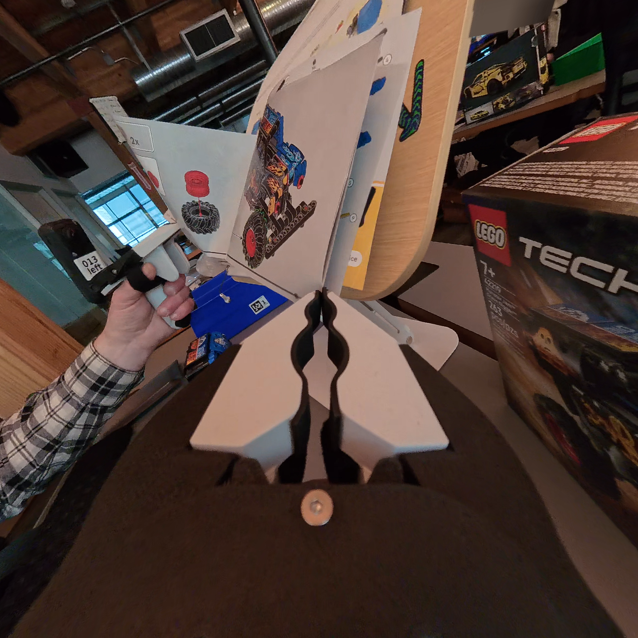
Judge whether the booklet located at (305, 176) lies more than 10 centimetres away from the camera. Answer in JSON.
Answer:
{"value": true}
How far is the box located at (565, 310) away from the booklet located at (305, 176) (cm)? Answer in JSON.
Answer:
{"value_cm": 14.5}
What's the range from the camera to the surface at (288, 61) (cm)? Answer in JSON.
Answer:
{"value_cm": 31.4}
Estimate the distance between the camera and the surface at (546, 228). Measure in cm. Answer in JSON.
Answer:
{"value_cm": 10.3}
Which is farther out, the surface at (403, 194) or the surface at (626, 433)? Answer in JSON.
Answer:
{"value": "surface at (403, 194)"}
